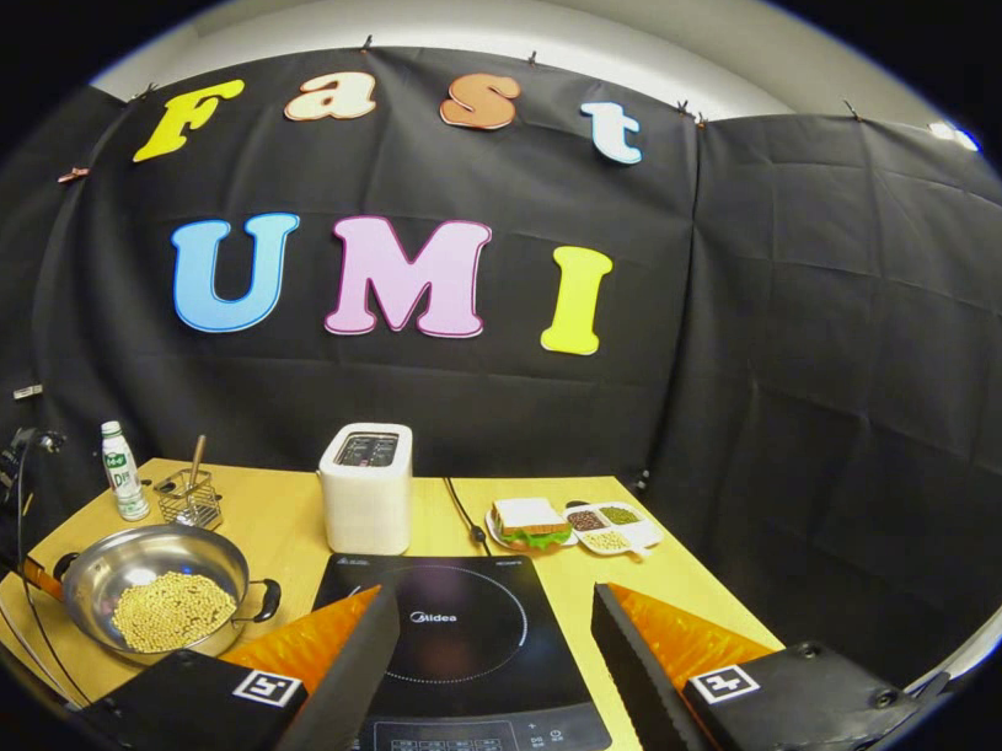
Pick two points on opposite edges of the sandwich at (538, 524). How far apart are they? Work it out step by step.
True span ~ 11.9 cm
Edge pixels: (493, 524), (568, 524)
Apparent span = 568 - 493 = 75 px
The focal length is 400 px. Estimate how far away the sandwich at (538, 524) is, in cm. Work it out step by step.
Depth = focal length * true span / apparent span = 400 * 11.9 / 75 = 63.5 cm
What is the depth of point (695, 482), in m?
1.01
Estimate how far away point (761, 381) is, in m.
0.84
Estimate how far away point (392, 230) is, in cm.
79.3
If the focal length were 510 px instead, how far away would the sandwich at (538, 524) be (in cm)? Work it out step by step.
Depth = focal length * true span / apparent span = 510 * 11.9 / 75 = 80.9 cm
